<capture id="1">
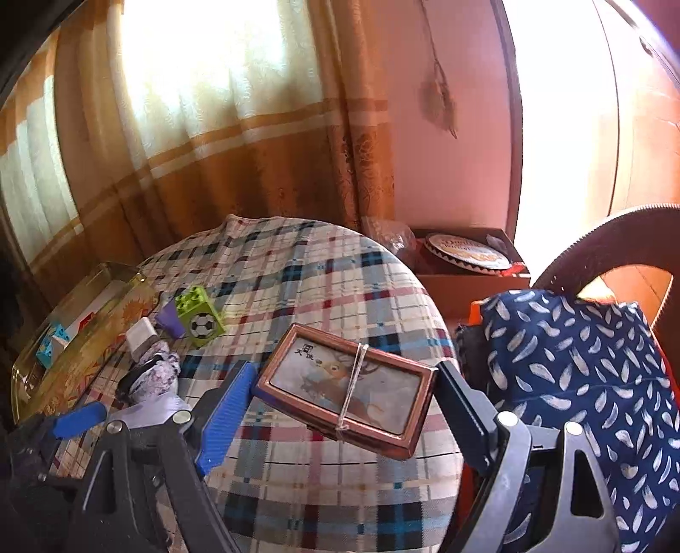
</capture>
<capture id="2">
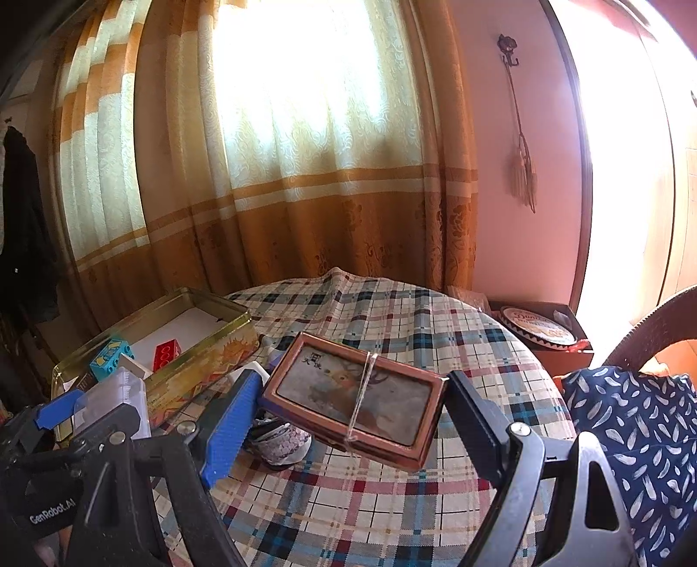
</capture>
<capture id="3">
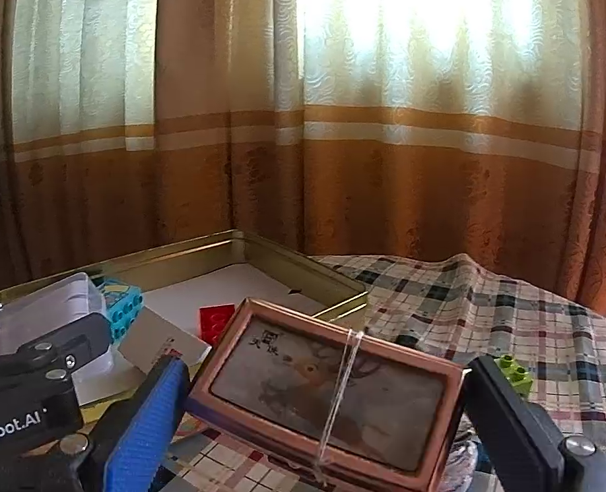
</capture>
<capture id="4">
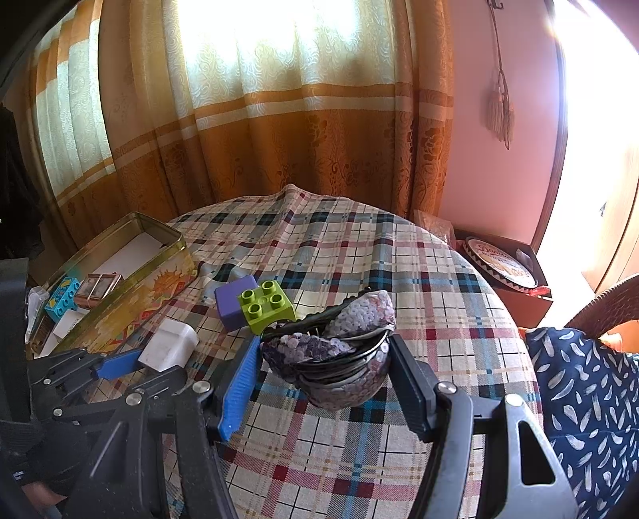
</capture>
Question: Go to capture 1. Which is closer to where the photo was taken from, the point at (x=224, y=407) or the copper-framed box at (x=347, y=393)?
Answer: point at (x=224, y=407)

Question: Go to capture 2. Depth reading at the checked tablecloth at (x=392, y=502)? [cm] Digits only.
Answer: 13.4

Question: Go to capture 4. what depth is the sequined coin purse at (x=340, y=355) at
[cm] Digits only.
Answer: 10.0

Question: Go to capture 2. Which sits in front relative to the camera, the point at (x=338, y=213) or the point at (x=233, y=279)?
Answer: point at (x=338, y=213)

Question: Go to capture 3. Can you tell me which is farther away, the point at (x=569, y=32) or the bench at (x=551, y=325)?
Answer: point at (x=569, y=32)

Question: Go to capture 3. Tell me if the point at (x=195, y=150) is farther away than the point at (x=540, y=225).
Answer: yes

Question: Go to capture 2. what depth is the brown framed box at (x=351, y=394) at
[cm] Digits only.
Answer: 10.2

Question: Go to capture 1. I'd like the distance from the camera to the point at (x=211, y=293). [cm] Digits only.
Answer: 27.3

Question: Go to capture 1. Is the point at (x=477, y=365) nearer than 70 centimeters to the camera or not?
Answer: yes

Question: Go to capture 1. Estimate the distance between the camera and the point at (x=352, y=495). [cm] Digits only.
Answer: 9.8

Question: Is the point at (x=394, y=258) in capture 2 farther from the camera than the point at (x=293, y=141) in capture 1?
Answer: yes

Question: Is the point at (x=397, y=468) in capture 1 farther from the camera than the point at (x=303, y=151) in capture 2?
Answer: no

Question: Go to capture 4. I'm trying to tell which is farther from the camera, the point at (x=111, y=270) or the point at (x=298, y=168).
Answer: point at (x=298, y=168)

